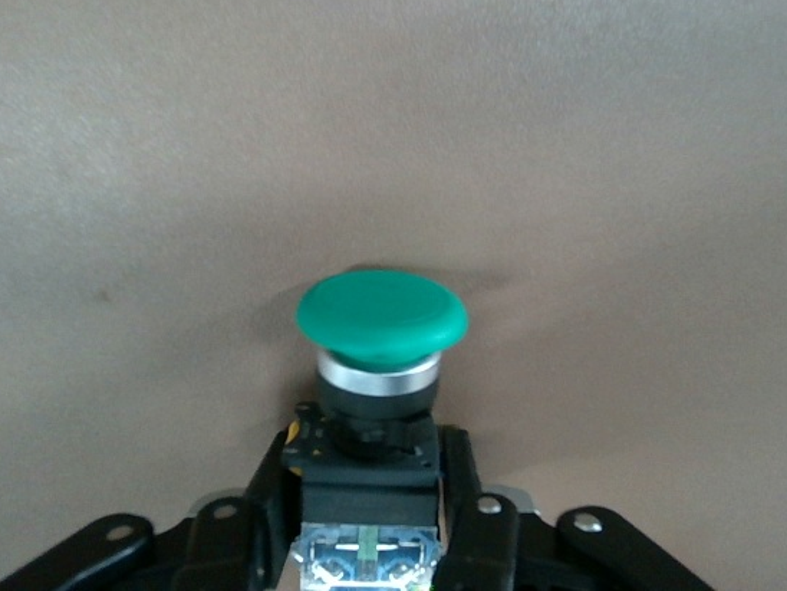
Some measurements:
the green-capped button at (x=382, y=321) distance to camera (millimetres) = 120
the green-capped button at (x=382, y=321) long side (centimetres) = 3.8
